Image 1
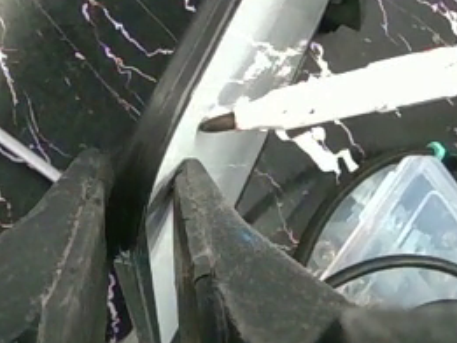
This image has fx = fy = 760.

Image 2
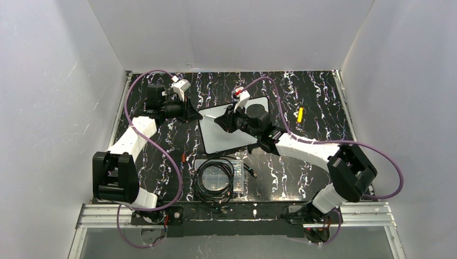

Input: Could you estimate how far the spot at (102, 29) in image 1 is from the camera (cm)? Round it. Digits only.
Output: 32
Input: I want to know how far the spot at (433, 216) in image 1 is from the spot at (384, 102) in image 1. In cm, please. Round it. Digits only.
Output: 23
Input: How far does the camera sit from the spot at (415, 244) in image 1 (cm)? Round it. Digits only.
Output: 36
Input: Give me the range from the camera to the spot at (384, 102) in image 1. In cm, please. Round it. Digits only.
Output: 15
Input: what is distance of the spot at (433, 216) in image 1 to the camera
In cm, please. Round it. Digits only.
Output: 37
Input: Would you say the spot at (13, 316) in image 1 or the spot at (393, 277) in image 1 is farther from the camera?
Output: spot at (393, 277) in image 1
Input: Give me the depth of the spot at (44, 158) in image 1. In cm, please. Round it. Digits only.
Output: 31
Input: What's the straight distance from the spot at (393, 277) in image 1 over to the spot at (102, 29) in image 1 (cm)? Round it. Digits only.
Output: 17
